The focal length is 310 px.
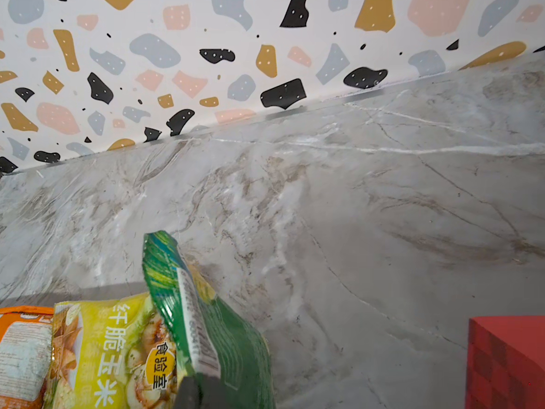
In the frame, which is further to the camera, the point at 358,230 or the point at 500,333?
the point at 358,230

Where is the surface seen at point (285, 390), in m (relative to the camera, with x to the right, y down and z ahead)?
(0.008, 0.129, 0.234)

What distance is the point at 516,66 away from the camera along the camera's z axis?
39.8 centimetres

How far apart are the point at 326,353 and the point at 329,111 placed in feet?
0.870

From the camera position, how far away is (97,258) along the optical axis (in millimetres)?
326

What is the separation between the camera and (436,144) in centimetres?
35.1

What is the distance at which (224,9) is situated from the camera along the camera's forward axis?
35.5 centimetres

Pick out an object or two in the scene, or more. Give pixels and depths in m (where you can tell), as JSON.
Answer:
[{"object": "yellow packet", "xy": [103, 375], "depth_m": 0.199}, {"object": "green packet", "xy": [213, 336]}, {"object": "marble tabletop", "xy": [392, 240], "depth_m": 0.295}]

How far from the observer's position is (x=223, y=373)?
110 millimetres

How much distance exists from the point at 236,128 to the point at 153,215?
6.12 inches

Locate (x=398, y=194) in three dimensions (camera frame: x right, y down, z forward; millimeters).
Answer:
(110, -7, 322)

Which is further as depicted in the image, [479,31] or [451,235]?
[479,31]

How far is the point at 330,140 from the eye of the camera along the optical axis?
377 mm

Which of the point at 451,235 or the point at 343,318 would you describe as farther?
the point at 451,235

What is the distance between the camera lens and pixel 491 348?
16.2 cm

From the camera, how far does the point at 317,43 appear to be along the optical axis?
39.8 cm

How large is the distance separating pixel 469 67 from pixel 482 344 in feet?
1.211

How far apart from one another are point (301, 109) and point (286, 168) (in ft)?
0.373
